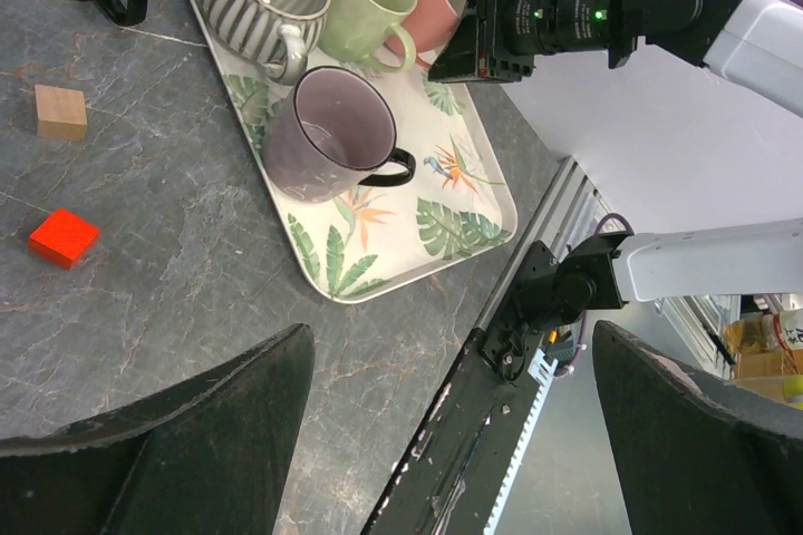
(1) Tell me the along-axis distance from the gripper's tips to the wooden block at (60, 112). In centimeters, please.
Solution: Roughly 19.5 cm ahead of the tips.
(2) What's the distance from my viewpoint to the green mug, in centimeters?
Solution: 47.2 cm.
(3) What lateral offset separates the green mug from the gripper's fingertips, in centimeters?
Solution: My estimate is 10.8 cm to the left.
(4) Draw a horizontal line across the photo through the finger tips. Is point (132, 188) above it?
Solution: Yes.
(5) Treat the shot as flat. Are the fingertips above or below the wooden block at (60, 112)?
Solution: In the shot, the fingertips are below the wooden block at (60, 112).
